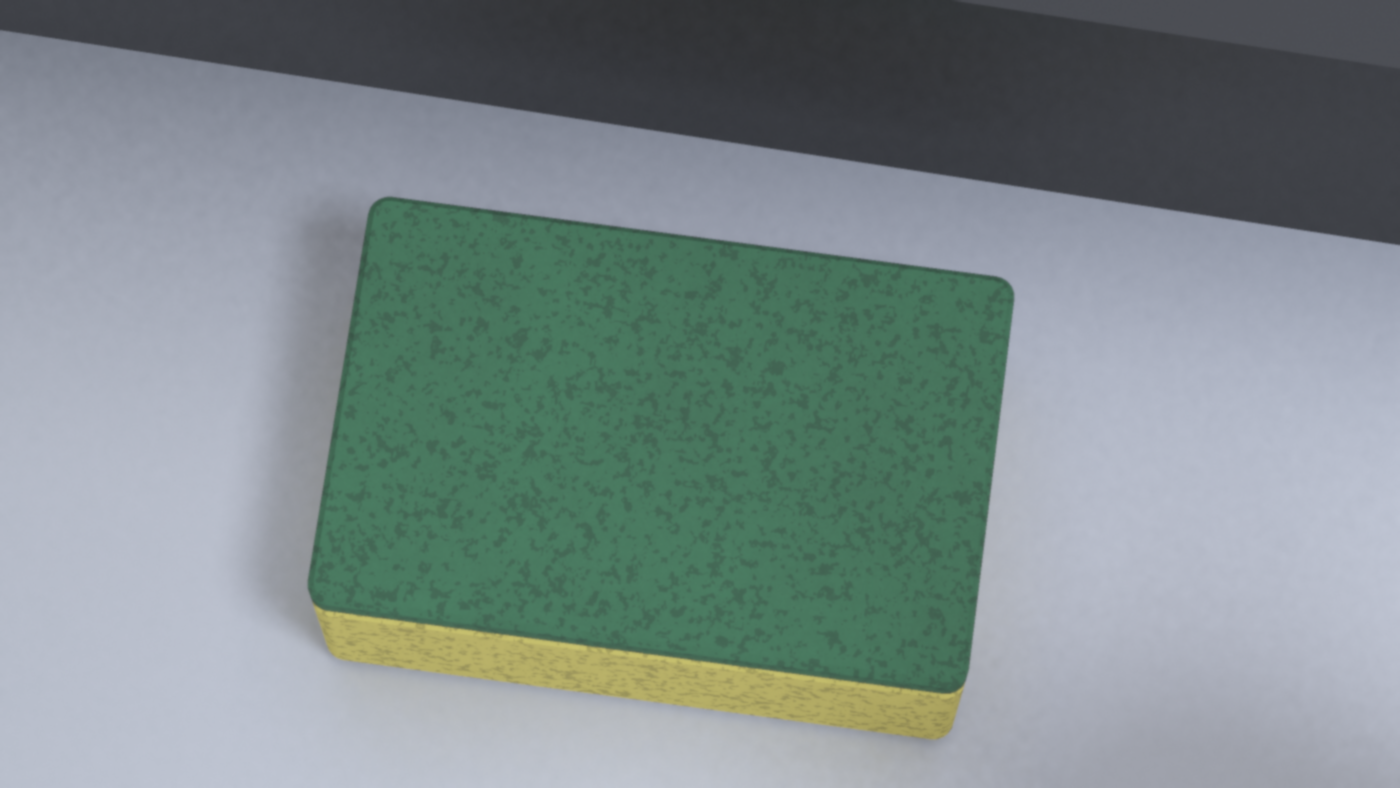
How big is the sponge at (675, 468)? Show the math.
Physical span ~ 9.5 cm
Edges: (333, 423), (988, 511)
Apparent span = sqrt((988 - 333)**2 + (511 - 423)**2) = 661 px
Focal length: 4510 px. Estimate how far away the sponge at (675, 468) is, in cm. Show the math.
Distance = focal length * physical span / apparent span = 4510 * 9.5 / 661 = 64.8 cm
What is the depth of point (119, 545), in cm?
68.5
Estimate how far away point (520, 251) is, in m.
0.657
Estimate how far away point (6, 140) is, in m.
0.703
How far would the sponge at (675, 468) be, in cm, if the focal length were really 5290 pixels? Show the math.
Distance = focal length * physical span / apparent span = 5290 * 9.5 / 661 = 76.0 cm
